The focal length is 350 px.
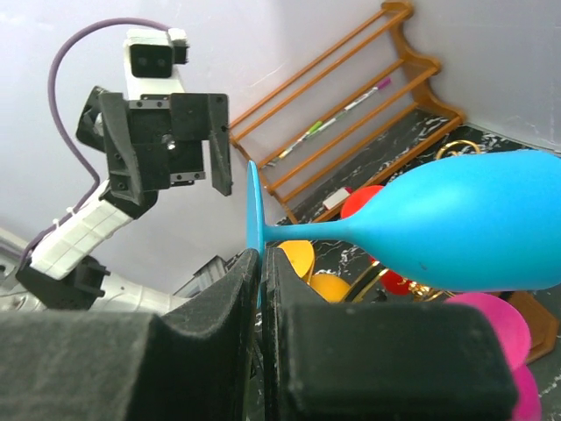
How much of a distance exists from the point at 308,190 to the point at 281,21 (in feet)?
1.421

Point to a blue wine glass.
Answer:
(465, 231)

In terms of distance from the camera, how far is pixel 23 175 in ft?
2.478

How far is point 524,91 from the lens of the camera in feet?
2.117

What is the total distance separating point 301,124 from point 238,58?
22.8cm

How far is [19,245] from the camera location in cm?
80.9

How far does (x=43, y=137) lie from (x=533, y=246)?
86.9 cm

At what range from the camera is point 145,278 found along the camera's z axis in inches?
38.95

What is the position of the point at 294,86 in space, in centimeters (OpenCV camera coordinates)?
(3.4, -31.5, 85.1)

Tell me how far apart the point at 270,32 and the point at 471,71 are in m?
0.446

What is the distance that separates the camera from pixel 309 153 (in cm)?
89.7

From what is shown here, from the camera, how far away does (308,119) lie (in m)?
0.910

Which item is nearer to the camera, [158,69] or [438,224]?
[438,224]

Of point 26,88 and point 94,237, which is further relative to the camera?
point 26,88

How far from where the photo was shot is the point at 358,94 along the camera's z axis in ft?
2.909

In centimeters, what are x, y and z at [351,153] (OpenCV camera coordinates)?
(19.8, -17.2, 97.5)

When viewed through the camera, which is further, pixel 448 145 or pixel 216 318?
pixel 448 145

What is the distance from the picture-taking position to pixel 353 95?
2.938ft
